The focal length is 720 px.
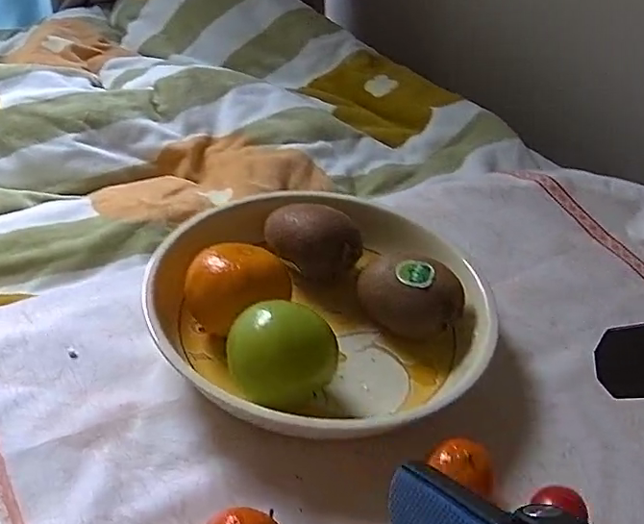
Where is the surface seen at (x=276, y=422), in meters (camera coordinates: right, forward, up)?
(-0.020, 0.327, -0.074)

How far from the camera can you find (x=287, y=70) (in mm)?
1158

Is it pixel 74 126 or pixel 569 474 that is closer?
pixel 569 474

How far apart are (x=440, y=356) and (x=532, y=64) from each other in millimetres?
915

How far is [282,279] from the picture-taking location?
0.393 m

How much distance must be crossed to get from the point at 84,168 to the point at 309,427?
2.075ft

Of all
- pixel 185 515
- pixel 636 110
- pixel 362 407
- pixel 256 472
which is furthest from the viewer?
pixel 636 110

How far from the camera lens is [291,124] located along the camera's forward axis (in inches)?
37.32

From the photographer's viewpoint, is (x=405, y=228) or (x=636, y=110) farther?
(x=636, y=110)

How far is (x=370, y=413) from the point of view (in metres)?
0.371

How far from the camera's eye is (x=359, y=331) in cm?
42.1

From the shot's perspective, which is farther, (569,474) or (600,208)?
(600,208)

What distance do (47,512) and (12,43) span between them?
1.113 m

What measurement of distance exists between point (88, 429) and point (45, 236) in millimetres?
438

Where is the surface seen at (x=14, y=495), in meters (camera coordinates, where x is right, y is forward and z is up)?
(-0.145, 0.308, -0.113)

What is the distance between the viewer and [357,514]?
327 mm

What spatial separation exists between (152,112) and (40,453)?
0.686m

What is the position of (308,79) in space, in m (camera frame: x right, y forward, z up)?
(-0.016, 1.140, 0.295)

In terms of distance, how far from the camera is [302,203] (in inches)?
17.71

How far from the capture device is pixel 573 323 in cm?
45.8

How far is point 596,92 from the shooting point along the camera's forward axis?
1.078m

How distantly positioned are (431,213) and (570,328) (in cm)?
14.2

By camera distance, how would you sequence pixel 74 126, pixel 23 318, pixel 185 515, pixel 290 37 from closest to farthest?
1. pixel 185 515
2. pixel 23 318
3. pixel 74 126
4. pixel 290 37
